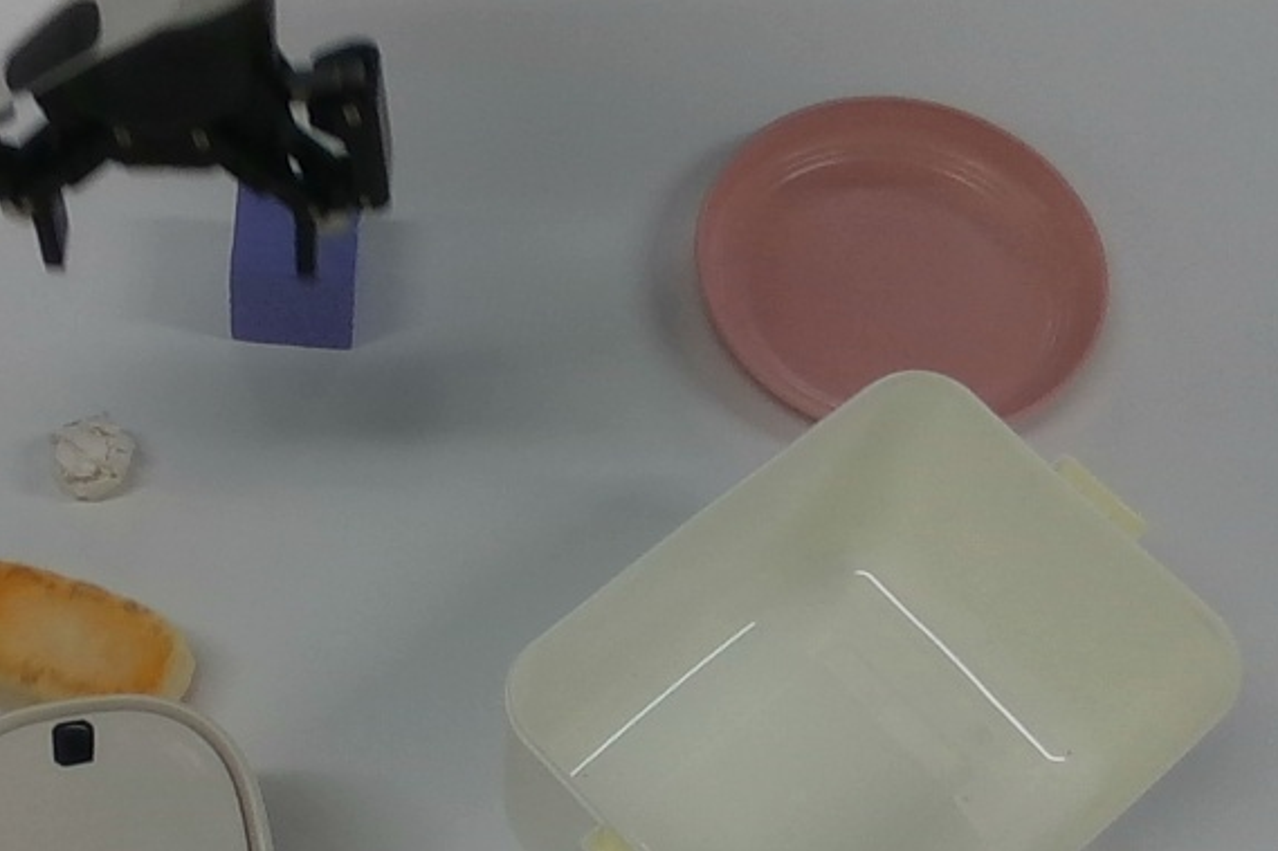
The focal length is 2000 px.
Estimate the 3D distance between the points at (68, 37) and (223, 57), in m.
0.066
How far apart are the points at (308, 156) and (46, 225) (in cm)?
9.7
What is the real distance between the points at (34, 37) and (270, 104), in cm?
12.4
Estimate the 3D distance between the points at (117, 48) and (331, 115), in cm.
9.4
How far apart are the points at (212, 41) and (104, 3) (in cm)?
5.3
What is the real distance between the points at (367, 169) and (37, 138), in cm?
11.8
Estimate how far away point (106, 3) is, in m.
0.546
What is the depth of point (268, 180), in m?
0.671
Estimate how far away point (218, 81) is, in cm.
60.8
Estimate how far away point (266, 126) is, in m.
0.655
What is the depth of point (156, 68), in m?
0.594
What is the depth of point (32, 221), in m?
0.714
